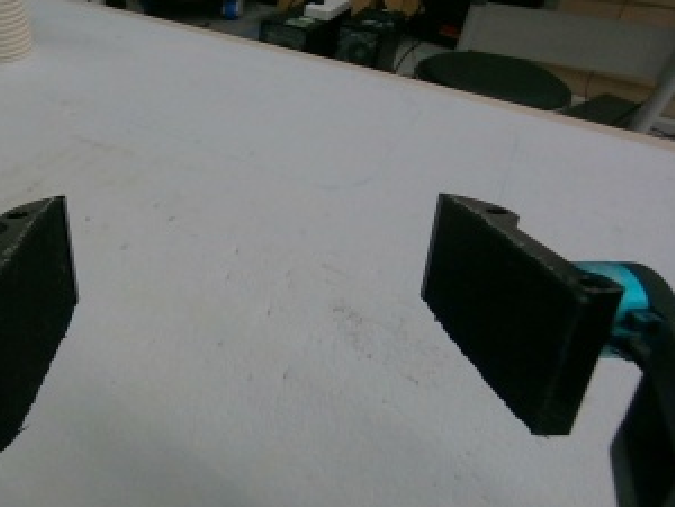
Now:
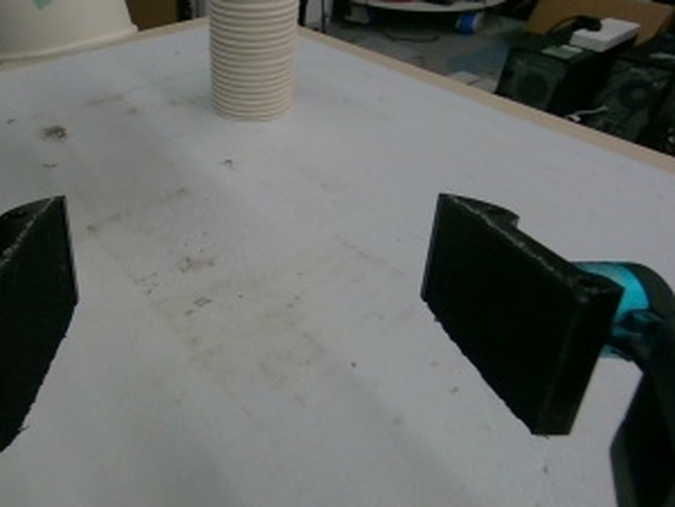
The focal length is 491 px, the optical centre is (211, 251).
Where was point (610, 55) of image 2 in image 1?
[335, 23]
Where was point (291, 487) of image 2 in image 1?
hidden
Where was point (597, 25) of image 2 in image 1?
[321, 0]
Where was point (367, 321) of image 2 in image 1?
[100, 188]
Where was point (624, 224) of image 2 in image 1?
[302, 98]
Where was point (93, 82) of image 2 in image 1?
out of view
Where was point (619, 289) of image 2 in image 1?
on the gripper
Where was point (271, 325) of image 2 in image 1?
[10, 206]
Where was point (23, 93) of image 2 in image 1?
out of view
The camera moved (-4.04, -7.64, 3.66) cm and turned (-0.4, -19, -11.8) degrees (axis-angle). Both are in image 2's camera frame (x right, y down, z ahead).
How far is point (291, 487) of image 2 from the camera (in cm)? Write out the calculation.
Same point in image 1: hidden, so can't triangulate
Estimated depth ≈ 18.8 cm
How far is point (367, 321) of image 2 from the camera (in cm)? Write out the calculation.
Same point in image 1: (100, 188)
Lens distortion: small
Without the rotation = (100, 188) rotated by (0.4, 19, 11.8) degrees = (279, 181)
Shift in y = 181 - 321 = -140 px
Pixels from centre = 181 - 251 = -70 px
Depth = (focal length · move down - pixels from centre · move ahead) / shift = (491 · (-7.64) - (-70) · 3.66) / (-140) = (-3751.24 - (-256.2)) / (-140) = -3495.04 / (-140) = 25.0 cm
